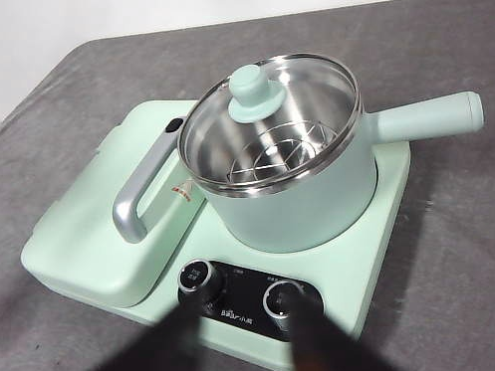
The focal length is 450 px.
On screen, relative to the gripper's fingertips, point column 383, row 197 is higher.
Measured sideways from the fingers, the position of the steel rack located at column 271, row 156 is 2.4 centimetres right.
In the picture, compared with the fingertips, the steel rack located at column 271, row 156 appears higher.
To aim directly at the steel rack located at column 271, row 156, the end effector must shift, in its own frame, down.
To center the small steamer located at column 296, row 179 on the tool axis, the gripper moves 3.8 centimetres right and 3.7 centimetres down.
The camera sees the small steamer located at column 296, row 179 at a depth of 32.1 centimetres.
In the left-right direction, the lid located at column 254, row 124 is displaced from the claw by 1.0 centimetres right.
